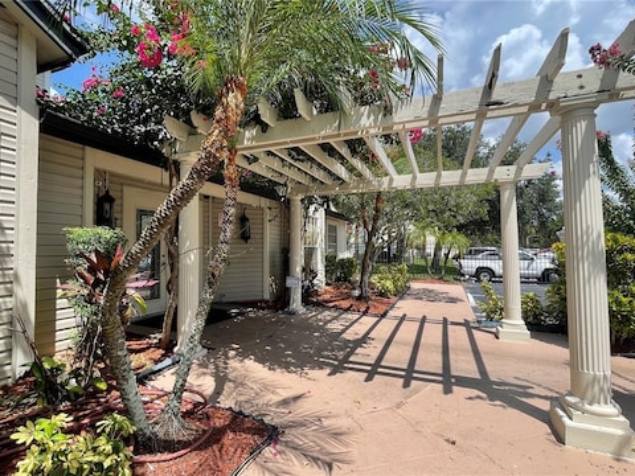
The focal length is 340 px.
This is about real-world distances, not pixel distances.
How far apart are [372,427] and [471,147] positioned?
143 inches

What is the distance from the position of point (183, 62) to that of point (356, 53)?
7.11 ft

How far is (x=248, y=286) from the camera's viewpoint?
371 inches

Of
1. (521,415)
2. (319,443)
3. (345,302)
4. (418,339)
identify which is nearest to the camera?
(319,443)

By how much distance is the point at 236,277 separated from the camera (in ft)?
30.2

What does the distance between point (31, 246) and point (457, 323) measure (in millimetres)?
7642

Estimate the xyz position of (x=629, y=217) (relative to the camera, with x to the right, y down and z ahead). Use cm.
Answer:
(574, -38, 651)

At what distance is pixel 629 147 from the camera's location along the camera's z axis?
688 centimetres

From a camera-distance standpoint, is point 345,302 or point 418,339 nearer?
point 418,339

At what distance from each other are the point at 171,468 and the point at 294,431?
106 cm

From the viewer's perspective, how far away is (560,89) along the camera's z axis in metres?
3.11

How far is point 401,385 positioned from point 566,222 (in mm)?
2470

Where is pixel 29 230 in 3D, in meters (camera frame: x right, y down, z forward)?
(-3.08, -0.08, 3.50)

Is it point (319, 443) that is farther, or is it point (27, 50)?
point (27, 50)

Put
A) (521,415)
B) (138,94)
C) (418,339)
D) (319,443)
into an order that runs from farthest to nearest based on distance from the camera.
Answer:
(418,339), (138,94), (521,415), (319,443)

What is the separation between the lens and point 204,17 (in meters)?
3.04

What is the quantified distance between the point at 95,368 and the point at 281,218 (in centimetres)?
715

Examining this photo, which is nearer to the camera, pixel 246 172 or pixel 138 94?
pixel 138 94

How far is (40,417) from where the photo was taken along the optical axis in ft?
9.28

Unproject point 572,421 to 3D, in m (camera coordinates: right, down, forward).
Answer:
(2.14, 1.55, 2.96)

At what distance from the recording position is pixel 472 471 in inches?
101

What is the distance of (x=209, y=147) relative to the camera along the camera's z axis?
228cm

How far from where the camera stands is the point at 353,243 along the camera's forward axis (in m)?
20.3
